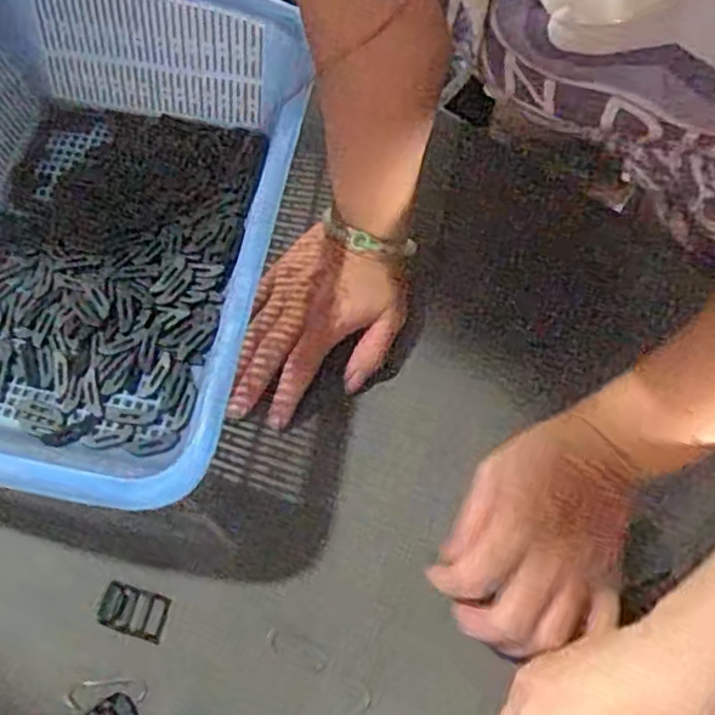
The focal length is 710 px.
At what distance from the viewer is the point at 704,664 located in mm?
342

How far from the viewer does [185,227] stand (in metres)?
0.508

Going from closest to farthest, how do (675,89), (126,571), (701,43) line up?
(701,43) < (675,89) < (126,571)

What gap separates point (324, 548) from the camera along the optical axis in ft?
1.469

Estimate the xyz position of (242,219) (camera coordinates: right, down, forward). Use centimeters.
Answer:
(-8.6, -10.2, 51.5)

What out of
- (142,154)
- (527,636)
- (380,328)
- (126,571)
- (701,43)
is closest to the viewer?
(701,43)

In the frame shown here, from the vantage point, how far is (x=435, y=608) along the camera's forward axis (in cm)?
44.4

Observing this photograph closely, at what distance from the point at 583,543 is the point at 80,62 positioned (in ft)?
1.571

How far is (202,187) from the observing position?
0.521 m

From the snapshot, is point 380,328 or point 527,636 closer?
point 527,636

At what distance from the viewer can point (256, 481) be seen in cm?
45.7

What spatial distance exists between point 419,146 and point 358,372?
5.82 inches

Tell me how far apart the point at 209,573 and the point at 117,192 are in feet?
0.940

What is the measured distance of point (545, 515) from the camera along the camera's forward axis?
15.27 inches

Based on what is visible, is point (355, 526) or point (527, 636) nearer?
point (527, 636)

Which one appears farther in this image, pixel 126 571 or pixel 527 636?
pixel 126 571

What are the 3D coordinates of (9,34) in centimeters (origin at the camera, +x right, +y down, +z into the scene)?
(-25.7, -23.9, 48.5)

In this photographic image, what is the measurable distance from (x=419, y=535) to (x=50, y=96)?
0.430 meters

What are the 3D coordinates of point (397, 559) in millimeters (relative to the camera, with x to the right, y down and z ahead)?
(22, 123, 455)

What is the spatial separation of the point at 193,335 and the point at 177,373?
1.13 inches

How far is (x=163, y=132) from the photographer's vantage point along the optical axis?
1.773 ft

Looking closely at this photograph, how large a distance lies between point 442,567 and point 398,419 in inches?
4.20

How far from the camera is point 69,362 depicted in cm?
46.8
